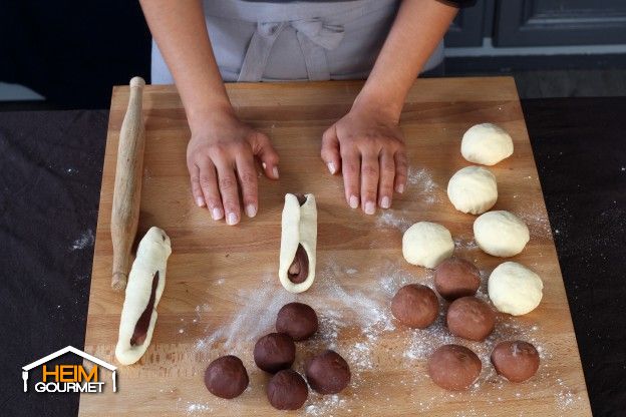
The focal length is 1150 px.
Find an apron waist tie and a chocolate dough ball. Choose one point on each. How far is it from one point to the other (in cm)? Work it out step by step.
Apron waist tie: pixel (306, 39), depth ≈ 197.2 cm
Chocolate dough ball: pixel (453, 367), depth ≈ 157.4 cm
Gap in the image plane ≈ 54.5 cm
Depth gap = 197.2 - 157.4 = 39.8 cm
Distance = √(gap in the image plane² + depth gap²) = √(54.5² + 39.8²) = 67.5 cm
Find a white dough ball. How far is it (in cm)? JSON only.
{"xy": [501, 234], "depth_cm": 172.4}
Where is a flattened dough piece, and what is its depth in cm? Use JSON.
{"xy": [142, 297], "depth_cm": 165.4}
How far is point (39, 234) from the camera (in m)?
1.923
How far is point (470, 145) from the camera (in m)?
1.865
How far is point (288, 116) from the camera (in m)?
1.951
